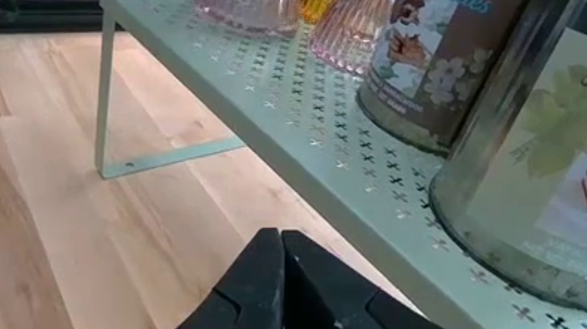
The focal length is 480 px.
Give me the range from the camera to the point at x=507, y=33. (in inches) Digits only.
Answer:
7.6
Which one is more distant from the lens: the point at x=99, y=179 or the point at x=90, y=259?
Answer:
point at x=99, y=179
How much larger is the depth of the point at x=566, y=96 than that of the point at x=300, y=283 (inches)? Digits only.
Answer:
2.2
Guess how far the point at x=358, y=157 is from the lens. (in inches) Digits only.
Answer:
8.1
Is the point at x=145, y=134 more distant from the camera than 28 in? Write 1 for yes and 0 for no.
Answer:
0
